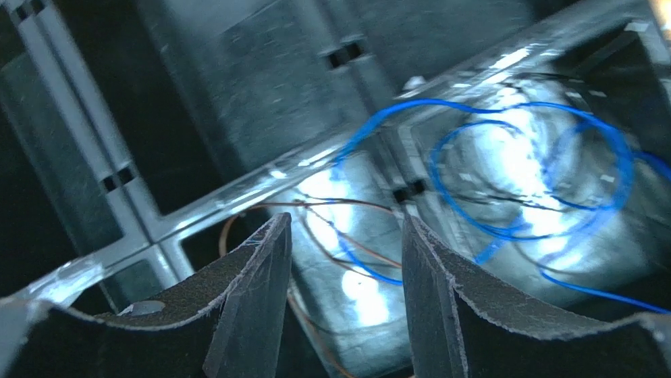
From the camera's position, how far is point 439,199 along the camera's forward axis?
0.195 m

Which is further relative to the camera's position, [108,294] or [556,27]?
[108,294]

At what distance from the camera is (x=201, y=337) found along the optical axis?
0.191 feet

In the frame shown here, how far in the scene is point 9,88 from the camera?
300 millimetres

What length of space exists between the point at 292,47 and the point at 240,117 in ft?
0.179

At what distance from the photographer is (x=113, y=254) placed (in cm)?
21.5

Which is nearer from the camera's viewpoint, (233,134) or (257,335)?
(257,335)

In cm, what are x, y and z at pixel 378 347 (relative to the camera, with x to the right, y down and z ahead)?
(2.9, 10.4, 29.4)

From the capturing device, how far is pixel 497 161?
0.848 feet

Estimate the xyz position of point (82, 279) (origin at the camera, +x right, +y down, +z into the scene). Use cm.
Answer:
(-12.5, 4.4, 22.1)

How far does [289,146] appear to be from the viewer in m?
0.273

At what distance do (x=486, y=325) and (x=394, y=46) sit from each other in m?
0.217

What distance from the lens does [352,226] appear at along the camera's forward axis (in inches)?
11.07

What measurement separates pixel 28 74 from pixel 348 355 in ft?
0.941

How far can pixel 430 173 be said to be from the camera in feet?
0.633

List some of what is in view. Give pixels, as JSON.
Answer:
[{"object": "thin brown cable", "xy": [306, 204]}]

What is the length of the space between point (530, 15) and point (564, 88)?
1.78 inches

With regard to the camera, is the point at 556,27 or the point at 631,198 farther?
the point at 631,198
